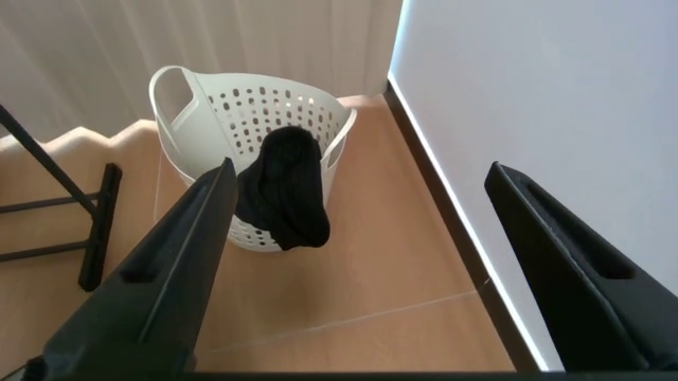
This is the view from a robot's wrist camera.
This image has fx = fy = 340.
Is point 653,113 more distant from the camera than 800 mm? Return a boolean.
False
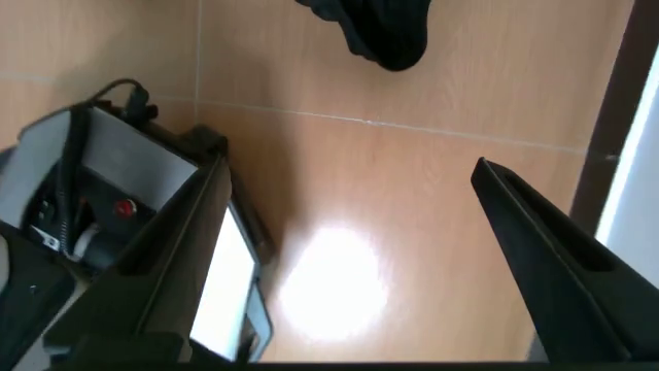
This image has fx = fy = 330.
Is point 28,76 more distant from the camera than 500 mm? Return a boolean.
True
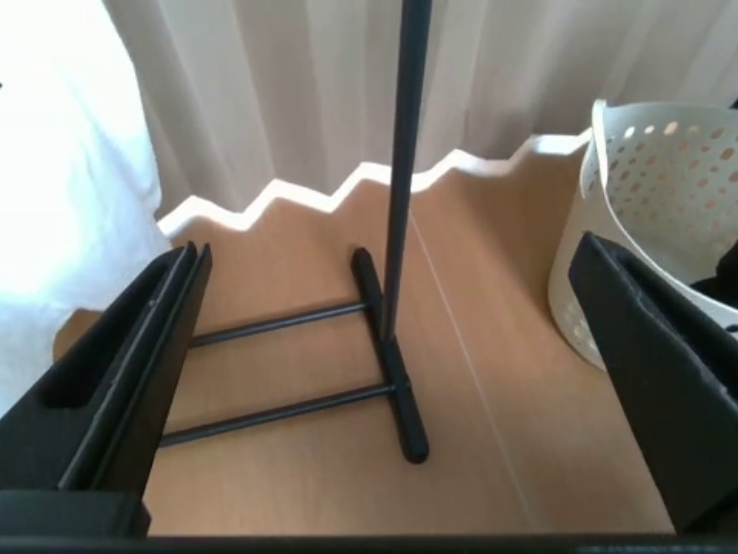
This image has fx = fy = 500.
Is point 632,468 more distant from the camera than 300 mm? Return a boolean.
True
